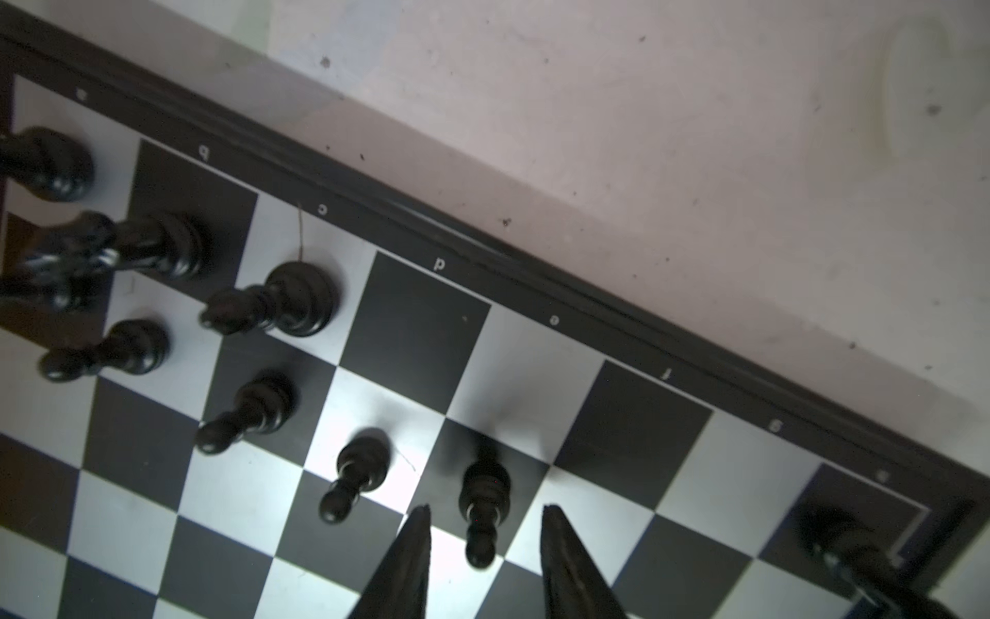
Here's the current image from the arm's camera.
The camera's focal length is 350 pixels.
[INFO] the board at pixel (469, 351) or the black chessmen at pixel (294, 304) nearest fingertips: the board
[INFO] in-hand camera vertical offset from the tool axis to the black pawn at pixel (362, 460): 0.8 centimetres up
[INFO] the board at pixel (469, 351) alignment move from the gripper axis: 0.3 centimetres to the left / 3.6 centimetres up
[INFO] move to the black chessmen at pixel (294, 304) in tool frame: 4.7 centimetres to the left / 5.3 centimetres up / 2.0 centimetres forward
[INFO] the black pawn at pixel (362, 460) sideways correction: 3.5 centimetres to the left
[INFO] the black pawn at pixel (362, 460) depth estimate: 10.3 centimetres
